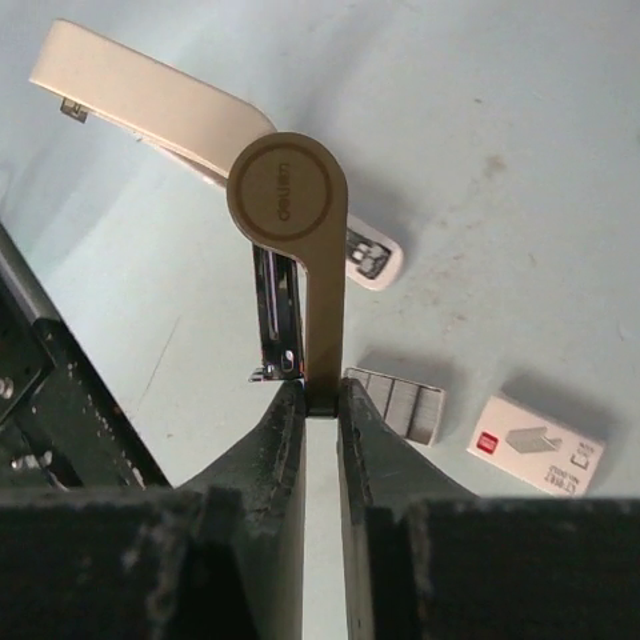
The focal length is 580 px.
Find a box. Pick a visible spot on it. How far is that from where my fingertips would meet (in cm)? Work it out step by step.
Where the fingertips would meet: at (321, 390), depth: about 14.9 cm
Box: at (522, 440), depth: about 26.3 cm
Forward = object depth - fingertip depth = 26.3 - 14.9 = 11.4 cm
Right of the fingertips: about 9.1 cm
Down from the fingertips: about 3.7 cm
Total distance = sqrt(forward^2 + right^2 + down^2) = sqrt(11.4^2 + 9.1^2 + 3.7^2) = 15.0 cm
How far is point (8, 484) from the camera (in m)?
0.403
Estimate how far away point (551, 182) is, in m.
0.291
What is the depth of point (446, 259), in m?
0.308
